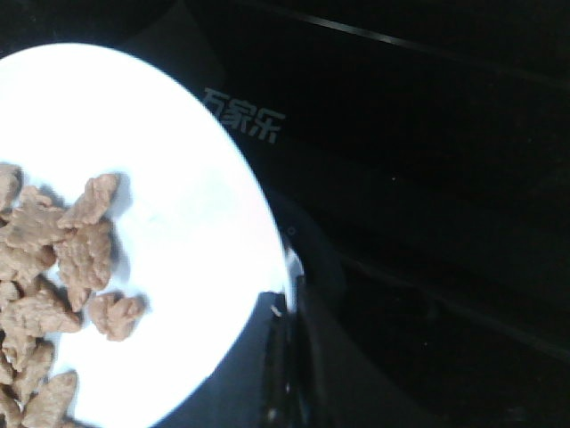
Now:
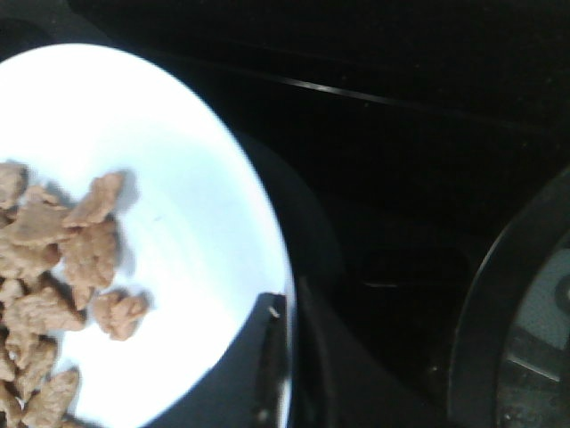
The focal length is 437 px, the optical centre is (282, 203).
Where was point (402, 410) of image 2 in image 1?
on the gripper
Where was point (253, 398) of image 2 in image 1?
on the gripper
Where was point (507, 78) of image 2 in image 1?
out of view
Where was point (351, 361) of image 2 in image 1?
on the gripper
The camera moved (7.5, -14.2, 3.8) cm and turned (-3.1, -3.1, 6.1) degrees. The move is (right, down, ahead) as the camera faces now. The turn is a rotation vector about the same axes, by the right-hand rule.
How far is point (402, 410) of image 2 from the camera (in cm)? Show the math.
Match in image 1: it moves with the camera, so can't triangulate
Depth: about 6.4 cm
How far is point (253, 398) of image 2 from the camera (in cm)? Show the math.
Match in image 1: it moves with the camera, so can't triangulate
Depth: about 6.9 cm
